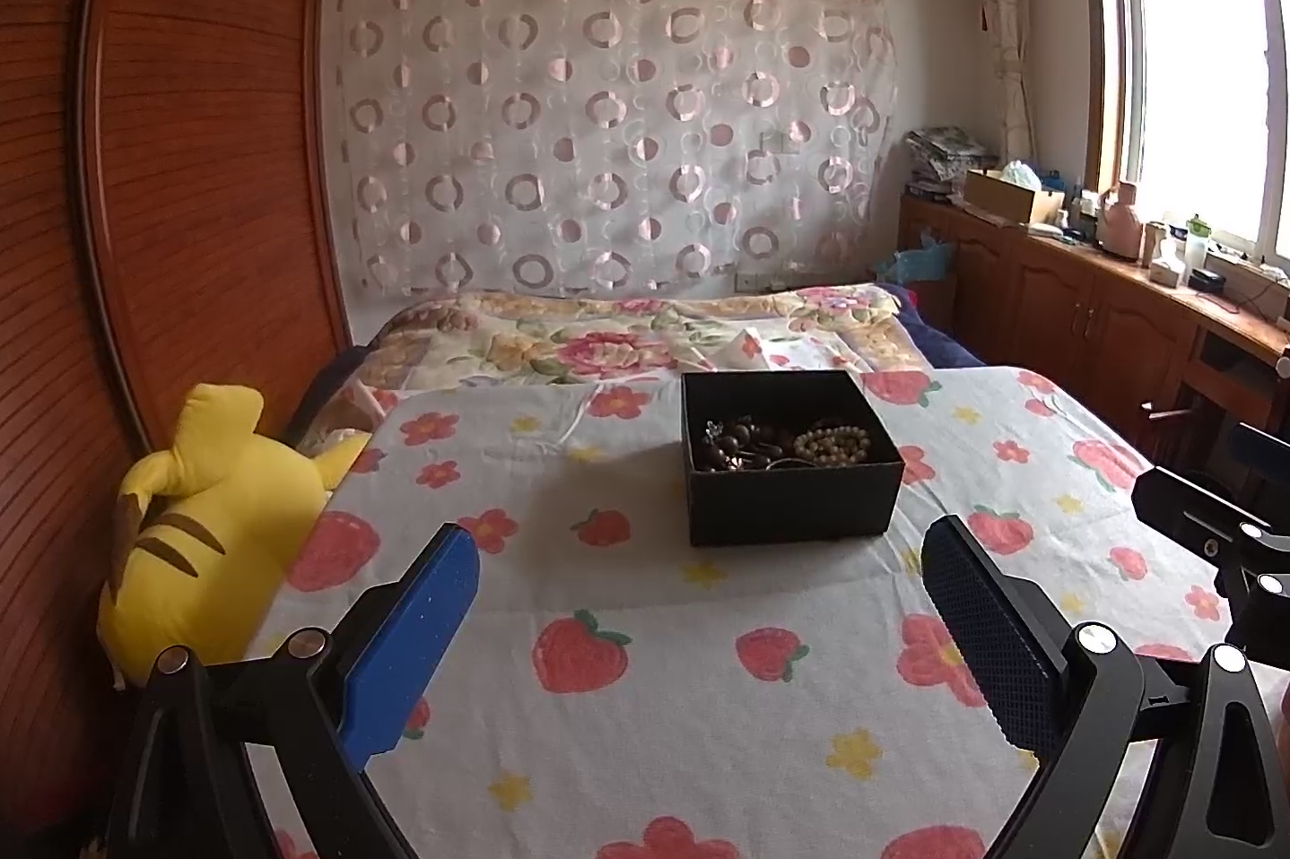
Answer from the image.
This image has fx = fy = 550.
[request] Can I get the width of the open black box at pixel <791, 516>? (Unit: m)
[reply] 0.140 m
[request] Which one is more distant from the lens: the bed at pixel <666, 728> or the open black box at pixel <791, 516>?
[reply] the open black box
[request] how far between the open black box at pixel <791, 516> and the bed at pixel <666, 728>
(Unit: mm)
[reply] 146 mm
